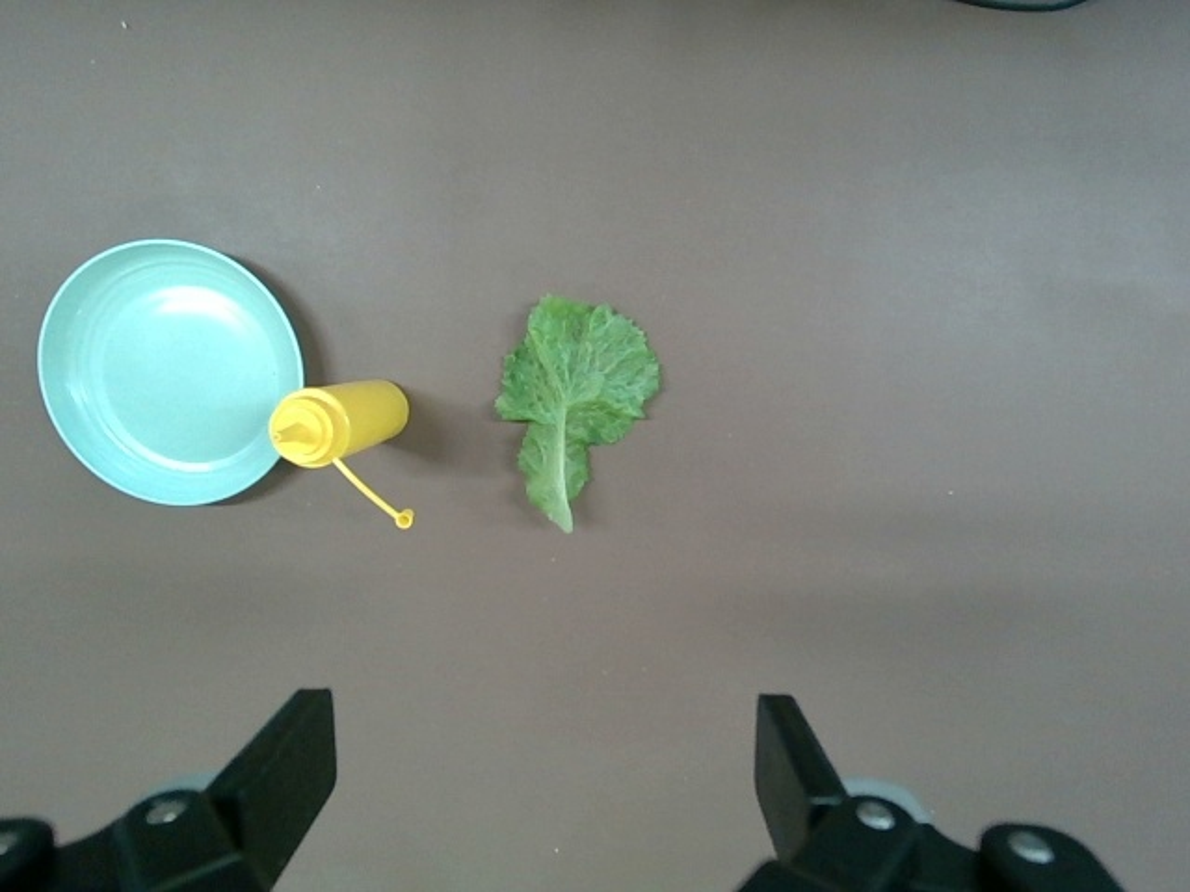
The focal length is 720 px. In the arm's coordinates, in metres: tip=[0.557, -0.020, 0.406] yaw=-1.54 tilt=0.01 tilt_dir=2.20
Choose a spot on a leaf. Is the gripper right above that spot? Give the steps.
Leaf: pixel (584, 372)
Going straight down, the gripper lands at: (586, 463)
Offset right in the image ≈ 0.000 m
Offset up in the image ≈ 0.070 m
Image right, in the arm's axes = (cos(yaw), sin(yaw)) = (cos(-1.54), sin(-1.54)) = (0.031, -1.000)
Image up, in the arm's axes = (-sin(yaw), cos(yaw)) = (1.000, 0.031)
Move = offset right × image right + offset up × image up = 0.000 × (0.031, -1.000) + 0.070 × (1.000, 0.031) = (0.070, 0.002) m
Target = tip + move = (0.557, -0.020) + (0.070, 0.002) = (0.627, -0.018) m
Length of the move = √(0.070² + 0.002²) = 0.070 m
Lined up (within 0.02 m)? 0.070 ≥ 0.02, so no
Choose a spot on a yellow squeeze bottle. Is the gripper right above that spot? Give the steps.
Yellow squeeze bottle: pixel (320, 426)
Going straight down, the gripper lands at: (586, 463)
Offset right in the image ≈ -0.148 m
Offset up in the image ≈ 0.044 m
Image right, in the arm's axes = (cos(yaw), sin(yaw)) = (cos(-1.54), sin(-1.54)) = (0.031, -1.000)
Image up, in the arm's axes = (-sin(yaw), cos(yaw)) = (1.000, 0.031)
Move = offset right × image right + offset up × image up = -0.148 × (0.031, -1.000) + 0.044 × (1.000, 0.031) = (0.039, 0.149) m
Target = tip + move = (0.557, -0.020) + (0.039, 0.149) = (0.596, 0.129) m
Length of the move = √(0.039² + 0.149²) = 0.154 m
Lined up (within 0.02 m)? 0.154 ≥ 0.02, so no
